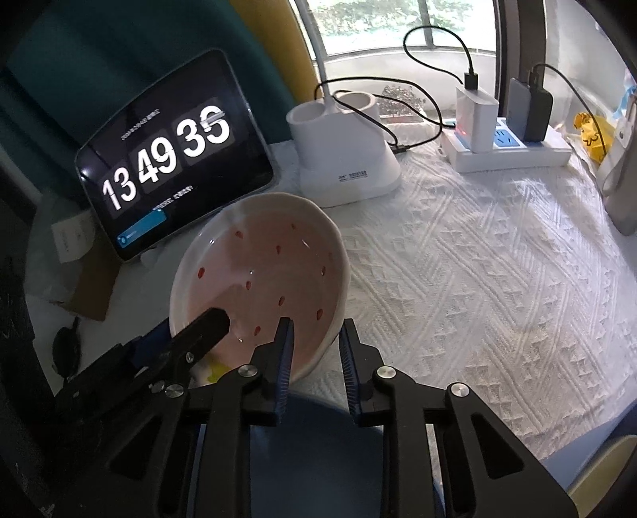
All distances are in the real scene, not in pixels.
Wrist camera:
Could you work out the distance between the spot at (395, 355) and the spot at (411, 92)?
1612 millimeters.

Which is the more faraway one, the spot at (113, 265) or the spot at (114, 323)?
The spot at (113, 265).

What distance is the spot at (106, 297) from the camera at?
255 millimeters.

